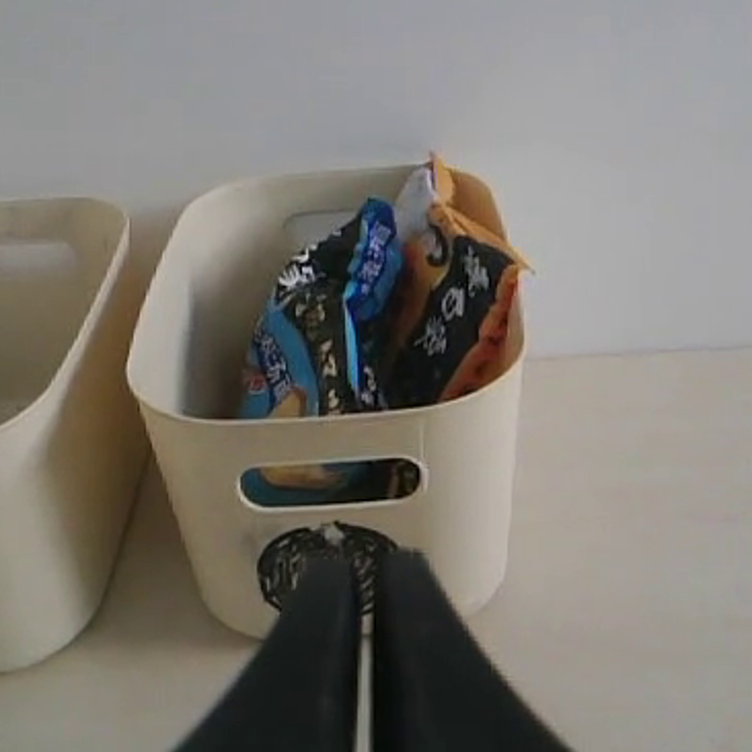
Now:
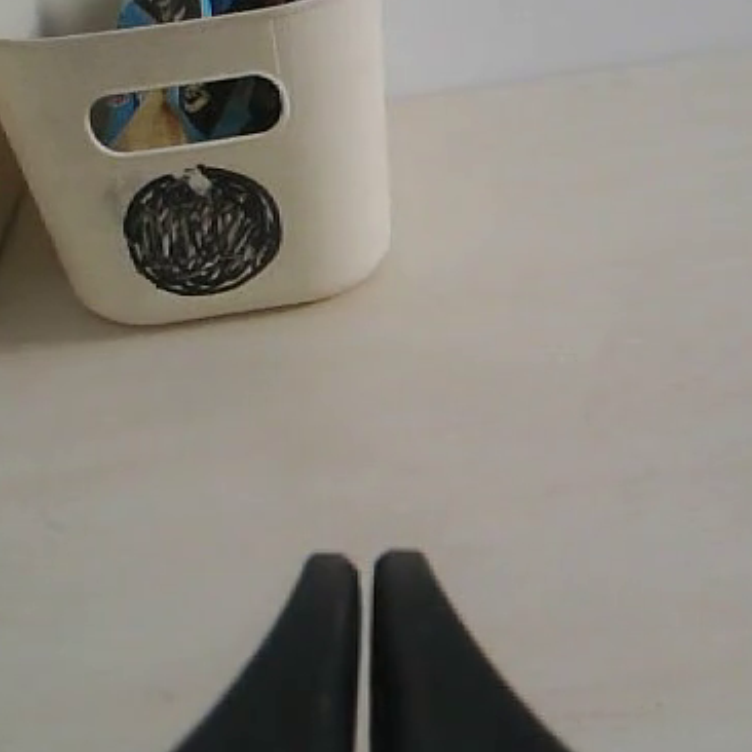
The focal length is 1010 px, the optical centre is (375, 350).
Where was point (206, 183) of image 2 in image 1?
[339, 535]
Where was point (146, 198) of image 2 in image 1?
[282, 544]
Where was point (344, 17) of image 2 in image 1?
[484, 412]
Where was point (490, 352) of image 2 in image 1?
[604, 726]
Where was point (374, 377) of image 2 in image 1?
hidden
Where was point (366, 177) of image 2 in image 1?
[492, 523]
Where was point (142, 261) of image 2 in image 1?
[270, 592]
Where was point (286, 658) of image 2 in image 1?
on the gripper
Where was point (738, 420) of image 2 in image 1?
out of view
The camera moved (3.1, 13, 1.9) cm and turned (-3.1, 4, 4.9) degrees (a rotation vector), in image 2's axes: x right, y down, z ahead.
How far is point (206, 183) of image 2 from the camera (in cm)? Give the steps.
Same point in image 1: (339, 535)
Lens distortion: small
Without the rotation = (339, 535) rotated by (3.1, -4, -4.9) degrees = (282, 485)
Shift in y = 485 − 183 = 302 px
Pixels from centre = 485 − 350 = 135 px
Depth = (focal length × move down − pixels from centre × move ahead) ÷ shift = (1010 × 13 − 135 × 1.9) ÷ 302 = (13130 − 256.5) ÷ 302 = 12873.5 ÷ 302 = 42.6 cm
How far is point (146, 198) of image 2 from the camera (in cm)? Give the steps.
Same point in image 1: (282, 544)
Lens distortion: small
Without the rotation = (282, 544) rotated by (3.1, -4, -4.9) degrees = (226, 499)
Shift in y = 499 − 198 = 301 px
Pixels from centre = 499 − 350 = 149 px
Depth = (focal length × move down − pixels from centre × move ahead) ÷ shift = (1010 × 13 − 149 × 1.9) ÷ 301 = (13130 − 283.1) ÷ 301 = 12846.9 ÷ 301 = 42.7 cm
